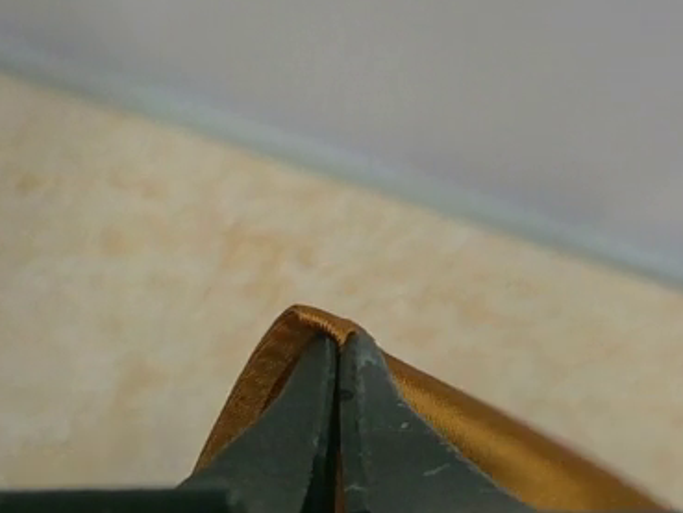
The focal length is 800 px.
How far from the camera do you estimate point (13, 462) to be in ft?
1.510

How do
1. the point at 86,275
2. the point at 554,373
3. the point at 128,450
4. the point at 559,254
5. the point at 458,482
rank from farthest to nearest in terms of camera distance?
1. the point at 559,254
2. the point at 554,373
3. the point at 86,275
4. the point at 128,450
5. the point at 458,482

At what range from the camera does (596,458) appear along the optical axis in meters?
0.610

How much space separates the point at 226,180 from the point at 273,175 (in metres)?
0.040

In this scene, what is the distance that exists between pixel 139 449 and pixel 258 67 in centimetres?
29.6

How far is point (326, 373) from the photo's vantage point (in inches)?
4.78

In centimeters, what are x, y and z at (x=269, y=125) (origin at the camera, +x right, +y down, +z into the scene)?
(-5.9, -10.8, 65.6)

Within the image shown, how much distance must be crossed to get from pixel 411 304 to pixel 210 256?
0.161 m

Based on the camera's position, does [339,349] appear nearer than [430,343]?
Yes

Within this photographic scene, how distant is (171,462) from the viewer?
493mm

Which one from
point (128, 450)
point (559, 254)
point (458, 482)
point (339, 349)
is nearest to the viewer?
point (458, 482)

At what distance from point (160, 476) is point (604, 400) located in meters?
0.359

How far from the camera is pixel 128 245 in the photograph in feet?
1.843

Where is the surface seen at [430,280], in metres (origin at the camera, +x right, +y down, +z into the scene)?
(0.071, 0.019, 0.645)

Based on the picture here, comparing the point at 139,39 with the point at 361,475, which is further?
the point at 139,39

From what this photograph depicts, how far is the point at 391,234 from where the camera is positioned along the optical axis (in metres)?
0.656

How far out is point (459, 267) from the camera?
2.174ft

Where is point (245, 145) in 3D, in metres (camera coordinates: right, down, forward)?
(-0.078, -0.090, 0.651)

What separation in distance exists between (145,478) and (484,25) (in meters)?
0.379

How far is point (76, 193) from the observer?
569mm

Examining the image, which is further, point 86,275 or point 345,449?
point 86,275

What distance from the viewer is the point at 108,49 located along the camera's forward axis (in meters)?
0.612

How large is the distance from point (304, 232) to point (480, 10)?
0.688 feet
